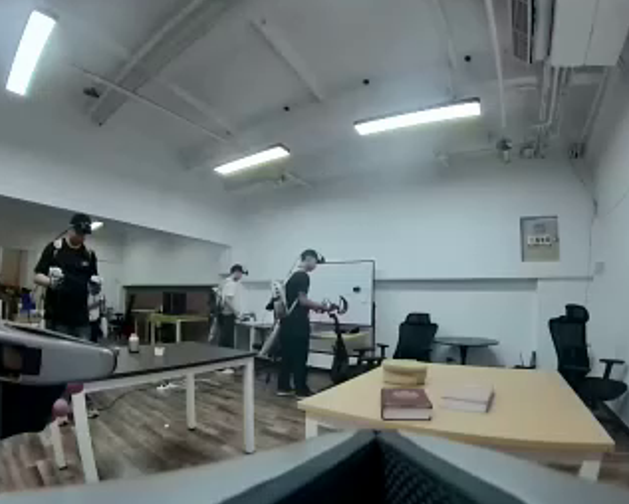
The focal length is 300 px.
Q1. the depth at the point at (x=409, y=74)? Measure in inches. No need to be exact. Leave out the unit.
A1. 106

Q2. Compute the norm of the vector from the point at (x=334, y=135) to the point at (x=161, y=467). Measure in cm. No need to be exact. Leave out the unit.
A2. 387

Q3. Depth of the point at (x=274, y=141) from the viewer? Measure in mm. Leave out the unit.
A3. 4133

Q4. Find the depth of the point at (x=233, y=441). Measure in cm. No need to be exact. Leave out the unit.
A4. 207

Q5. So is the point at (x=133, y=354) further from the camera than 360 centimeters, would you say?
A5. No

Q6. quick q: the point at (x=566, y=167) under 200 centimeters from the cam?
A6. No

